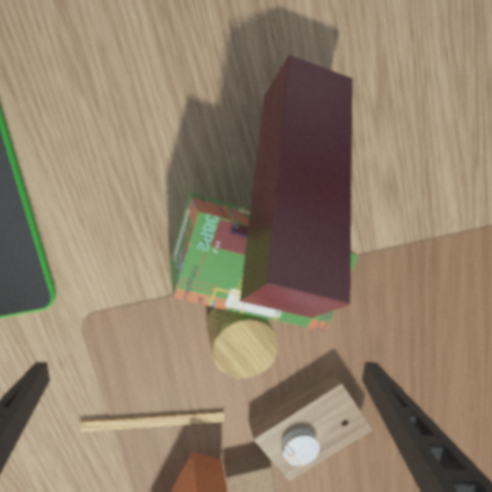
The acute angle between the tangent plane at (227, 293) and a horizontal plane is 0°.
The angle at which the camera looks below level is 68°.
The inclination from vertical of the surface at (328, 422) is 90°.
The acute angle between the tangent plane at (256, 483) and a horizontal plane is 0°.
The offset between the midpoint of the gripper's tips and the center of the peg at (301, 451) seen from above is 195 millimetres.
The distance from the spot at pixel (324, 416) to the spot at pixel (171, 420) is 121 millimetres.
